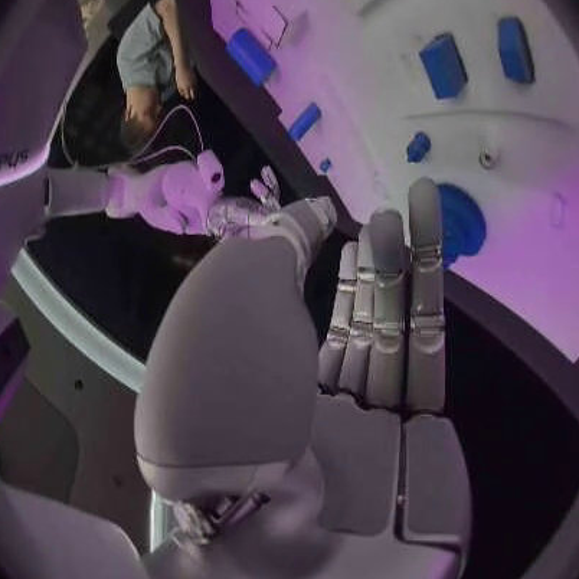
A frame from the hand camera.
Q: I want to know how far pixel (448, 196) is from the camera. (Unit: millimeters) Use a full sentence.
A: Pixel (448, 196) appears at a camera distance of 113 millimetres.
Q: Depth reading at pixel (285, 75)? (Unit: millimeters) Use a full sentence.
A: Looking through the camera, pixel (285, 75) is about 183 millimetres away.
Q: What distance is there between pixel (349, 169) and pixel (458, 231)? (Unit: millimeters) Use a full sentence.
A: Between pixel (349, 169) and pixel (458, 231), the distance is 170 millimetres.
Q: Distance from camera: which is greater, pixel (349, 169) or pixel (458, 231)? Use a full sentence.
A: Of the pair pixel (349, 169) and pixel (458, 231), the one farther out is pixel (349, 169).
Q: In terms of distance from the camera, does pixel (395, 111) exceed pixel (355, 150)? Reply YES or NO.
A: NO
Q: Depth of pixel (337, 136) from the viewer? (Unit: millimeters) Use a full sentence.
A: Pixel (337, 136) lies at roughly 204 millimetres from the camera.
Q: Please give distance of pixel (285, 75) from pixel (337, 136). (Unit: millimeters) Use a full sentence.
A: Measured in 3D, the distance from pixel (285, 75) to pixel (337, 136) is 90 millimetres.
